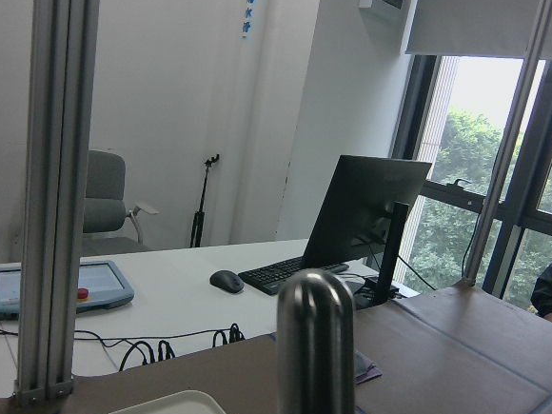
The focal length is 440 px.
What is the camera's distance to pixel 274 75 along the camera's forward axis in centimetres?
251.7

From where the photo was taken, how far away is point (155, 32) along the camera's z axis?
247.3cm

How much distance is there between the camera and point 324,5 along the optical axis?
7.606ft

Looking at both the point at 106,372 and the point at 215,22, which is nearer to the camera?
the point at 106,372

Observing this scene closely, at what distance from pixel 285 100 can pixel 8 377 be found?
6.540ft

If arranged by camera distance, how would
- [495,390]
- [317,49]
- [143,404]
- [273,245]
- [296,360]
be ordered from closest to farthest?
[296,360] → [143,404] → [495,390] → [273,245] → [317,49]

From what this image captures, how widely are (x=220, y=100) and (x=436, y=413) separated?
2.383 meters

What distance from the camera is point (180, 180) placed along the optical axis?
283.7 centimetres

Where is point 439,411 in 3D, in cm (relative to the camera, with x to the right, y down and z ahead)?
(27.2, 34.1, 72.8)

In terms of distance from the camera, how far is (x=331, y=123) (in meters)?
2.616

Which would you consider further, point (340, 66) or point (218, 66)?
point (218, 66)

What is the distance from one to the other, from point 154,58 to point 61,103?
2.169 metres

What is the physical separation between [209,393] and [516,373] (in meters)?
0.635

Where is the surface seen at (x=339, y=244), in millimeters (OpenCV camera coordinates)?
(174, 102, 1215)

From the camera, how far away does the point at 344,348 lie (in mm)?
108

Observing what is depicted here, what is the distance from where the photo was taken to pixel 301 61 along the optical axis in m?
2.386

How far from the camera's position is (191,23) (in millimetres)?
2587

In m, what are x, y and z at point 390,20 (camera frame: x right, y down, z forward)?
(0.697, -1.135, 2.685)

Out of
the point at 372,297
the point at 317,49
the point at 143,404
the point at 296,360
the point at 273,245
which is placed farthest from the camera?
the point at 317,49

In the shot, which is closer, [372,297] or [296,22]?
[372,297]

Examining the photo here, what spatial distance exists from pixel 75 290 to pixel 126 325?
454mm

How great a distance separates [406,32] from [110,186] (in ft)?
6.664

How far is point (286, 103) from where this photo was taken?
247.0 centimetres
